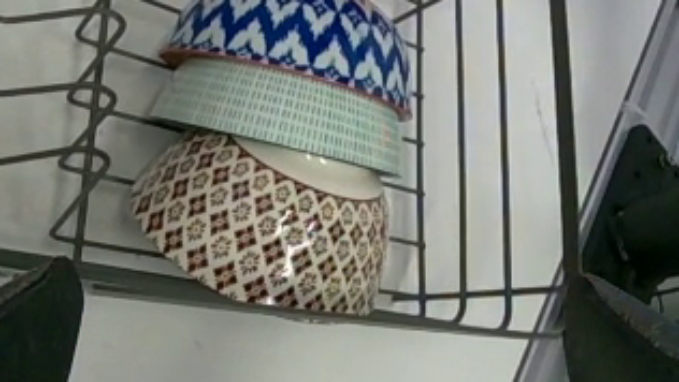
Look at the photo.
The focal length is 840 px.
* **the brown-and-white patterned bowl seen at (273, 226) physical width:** 60 mm
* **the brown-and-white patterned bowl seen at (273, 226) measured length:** 106 mm
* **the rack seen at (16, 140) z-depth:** 364 mm
